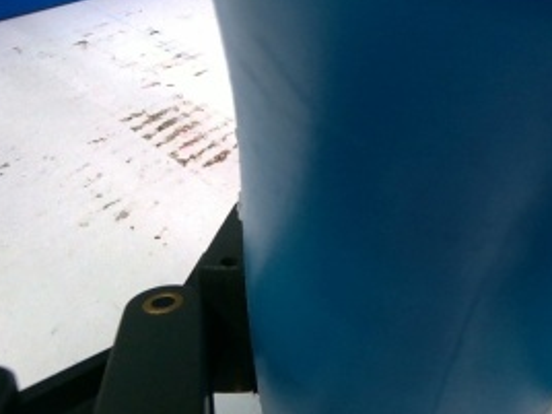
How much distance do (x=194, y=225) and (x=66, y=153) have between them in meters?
0.090

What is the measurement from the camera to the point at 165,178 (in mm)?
226

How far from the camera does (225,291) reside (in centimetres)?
8.0

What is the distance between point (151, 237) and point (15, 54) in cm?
21.9

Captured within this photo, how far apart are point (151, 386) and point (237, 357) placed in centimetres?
2.6

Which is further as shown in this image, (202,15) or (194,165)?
(202,15)

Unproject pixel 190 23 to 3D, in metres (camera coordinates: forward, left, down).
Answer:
(0.365, 0.067, -0.146)

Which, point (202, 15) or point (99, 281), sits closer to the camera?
point (99, 281)

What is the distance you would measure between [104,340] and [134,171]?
3.65 inches

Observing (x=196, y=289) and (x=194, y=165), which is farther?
(x=194, y=165)

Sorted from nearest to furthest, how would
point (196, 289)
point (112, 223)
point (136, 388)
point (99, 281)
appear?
point (136, 388) → point (196, 289) → point (99, 281) → point (112, 223)

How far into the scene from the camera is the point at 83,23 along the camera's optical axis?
14.51 inches

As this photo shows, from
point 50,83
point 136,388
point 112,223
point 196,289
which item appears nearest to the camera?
point 136,388

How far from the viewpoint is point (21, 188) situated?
0.226 metres

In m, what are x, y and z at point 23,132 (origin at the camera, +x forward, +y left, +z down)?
(0.260, 0.134, -0.040)

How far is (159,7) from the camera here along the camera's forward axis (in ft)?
1.289

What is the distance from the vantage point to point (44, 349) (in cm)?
16.3

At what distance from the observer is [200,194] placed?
0.215 m

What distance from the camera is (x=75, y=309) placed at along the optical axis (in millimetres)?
174

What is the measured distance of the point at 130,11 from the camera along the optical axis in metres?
0.386

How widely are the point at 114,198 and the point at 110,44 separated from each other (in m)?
0.174

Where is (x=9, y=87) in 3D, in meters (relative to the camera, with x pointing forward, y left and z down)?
(0.297, 0.162, -0.074)

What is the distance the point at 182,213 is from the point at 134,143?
2.49 inches
